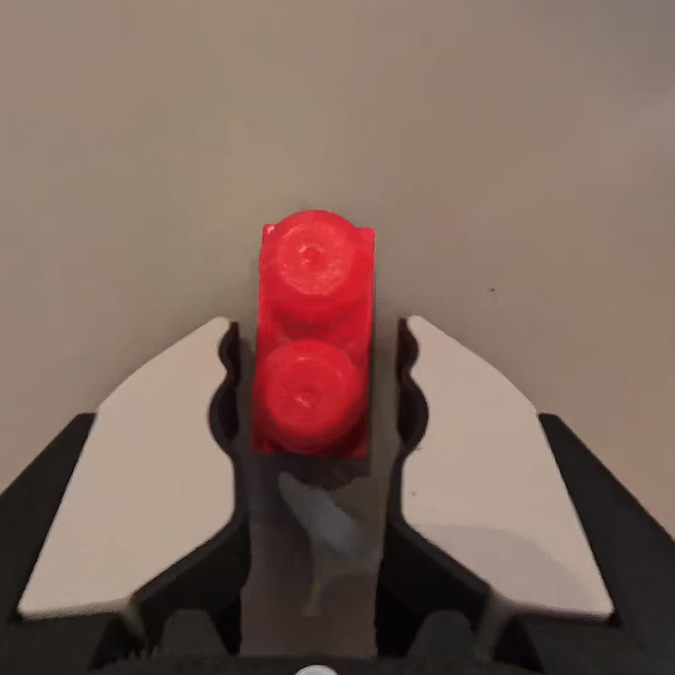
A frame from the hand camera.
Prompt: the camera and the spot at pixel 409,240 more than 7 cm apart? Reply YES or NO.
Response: YES

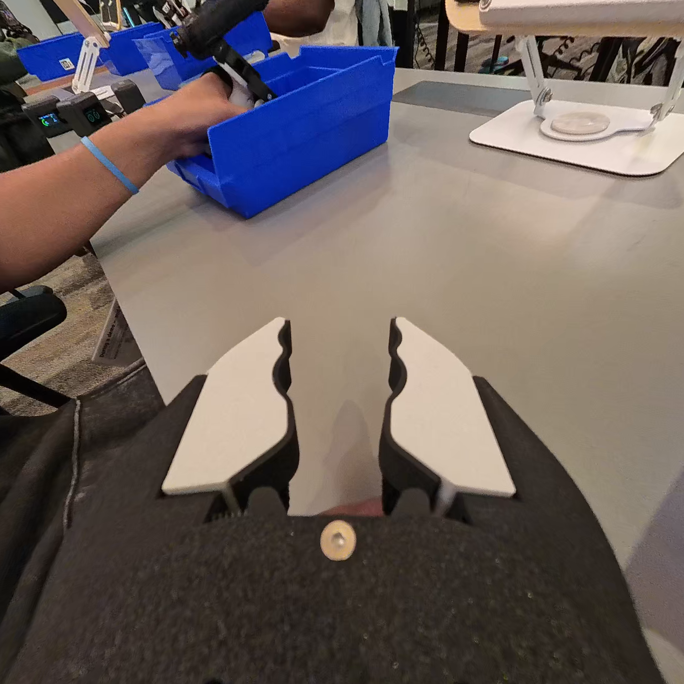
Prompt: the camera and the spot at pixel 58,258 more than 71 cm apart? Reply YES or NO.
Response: NO

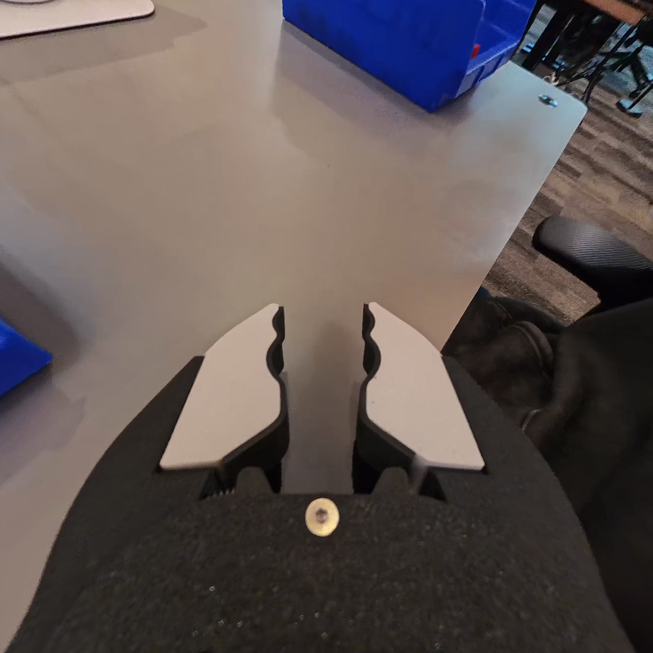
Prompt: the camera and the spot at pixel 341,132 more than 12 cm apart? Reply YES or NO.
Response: YES

